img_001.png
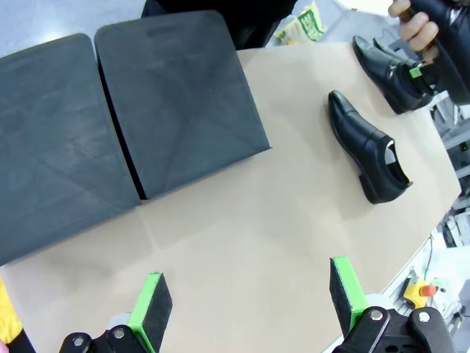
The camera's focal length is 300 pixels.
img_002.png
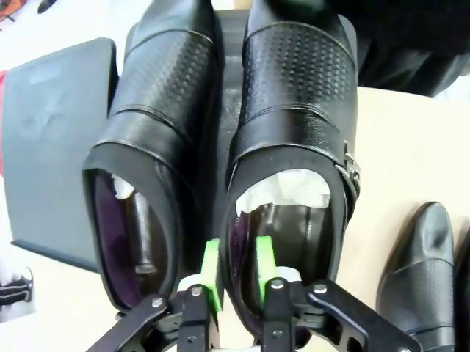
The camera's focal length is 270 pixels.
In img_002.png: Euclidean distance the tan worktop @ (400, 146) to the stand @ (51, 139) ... 41.1 cm
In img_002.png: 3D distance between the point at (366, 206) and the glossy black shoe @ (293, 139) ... 20.7 cm
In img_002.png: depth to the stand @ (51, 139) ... 24.9 cm
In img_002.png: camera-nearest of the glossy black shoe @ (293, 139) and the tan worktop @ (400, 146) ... the glossy black shoe
